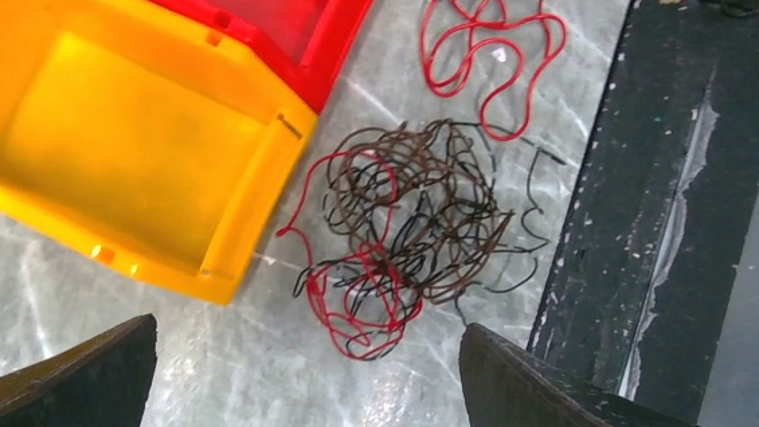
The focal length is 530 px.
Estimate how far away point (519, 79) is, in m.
0.338
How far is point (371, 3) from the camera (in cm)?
30.4
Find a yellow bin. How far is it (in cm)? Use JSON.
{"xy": [97, 117], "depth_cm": 31.7}
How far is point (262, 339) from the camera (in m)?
0.321
